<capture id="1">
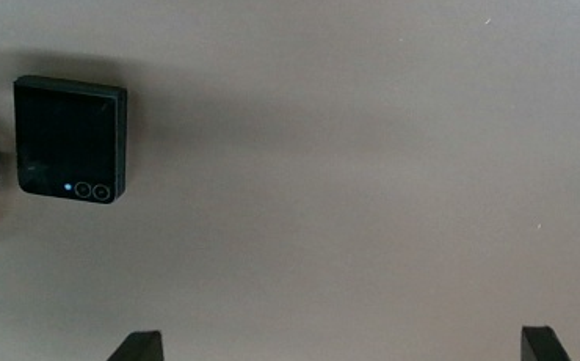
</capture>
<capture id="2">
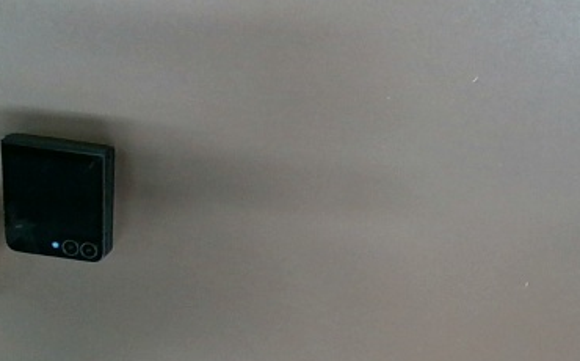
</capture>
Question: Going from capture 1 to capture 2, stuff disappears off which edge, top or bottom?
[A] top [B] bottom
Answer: B

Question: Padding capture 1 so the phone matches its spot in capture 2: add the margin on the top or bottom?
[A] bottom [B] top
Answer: B

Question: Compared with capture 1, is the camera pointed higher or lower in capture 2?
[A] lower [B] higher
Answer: B

